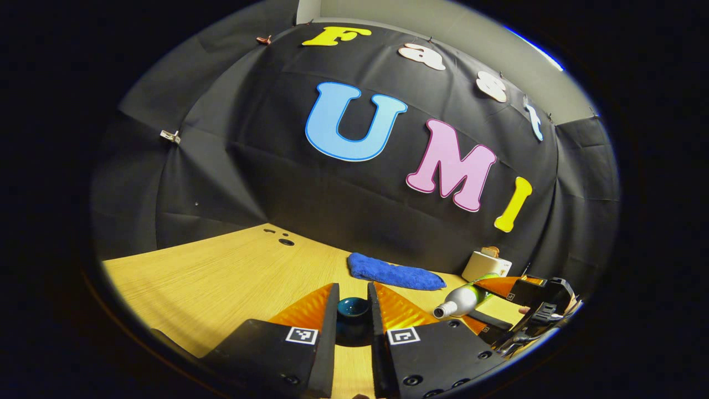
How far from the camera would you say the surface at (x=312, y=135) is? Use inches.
approx. 22.0 in
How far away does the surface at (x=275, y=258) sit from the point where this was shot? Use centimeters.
approx. 40.7 cm
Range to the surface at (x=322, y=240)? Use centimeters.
approx. 67.4 cm
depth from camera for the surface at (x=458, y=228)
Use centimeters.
approx. 62.9 cm
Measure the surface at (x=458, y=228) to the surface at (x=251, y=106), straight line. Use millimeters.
approx. 1002 mm
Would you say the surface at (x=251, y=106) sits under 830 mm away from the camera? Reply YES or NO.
YES
